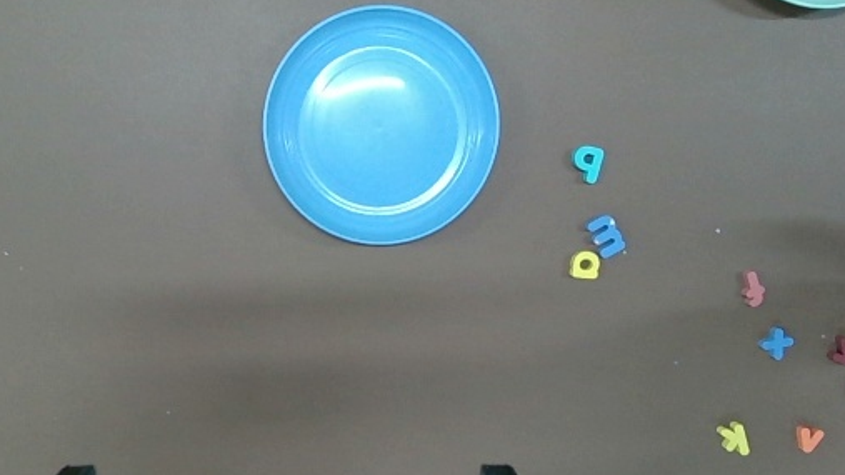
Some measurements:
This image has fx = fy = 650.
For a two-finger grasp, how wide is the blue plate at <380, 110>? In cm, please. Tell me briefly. The blue plate at <380, 110> is roughly 19.7 cm across.
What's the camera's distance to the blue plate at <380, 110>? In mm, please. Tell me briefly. The blue plate at <380, 110> appears at a camera distance of 552 mm.
